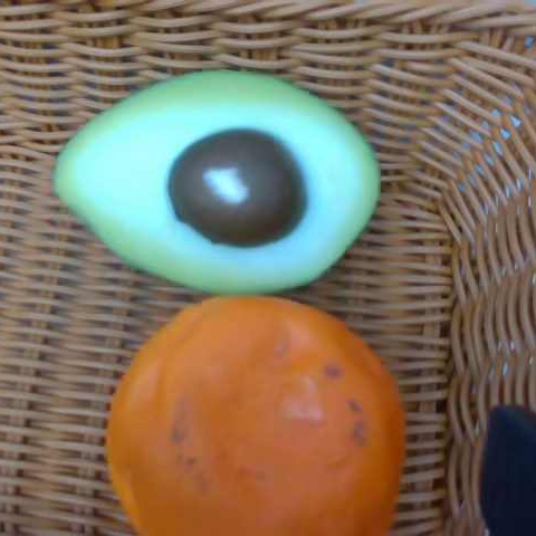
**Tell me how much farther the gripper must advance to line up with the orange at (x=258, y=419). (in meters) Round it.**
0.03 m

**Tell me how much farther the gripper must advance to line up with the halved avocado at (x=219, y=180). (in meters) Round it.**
0.07 m

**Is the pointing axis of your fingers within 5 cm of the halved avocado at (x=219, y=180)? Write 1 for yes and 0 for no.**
1

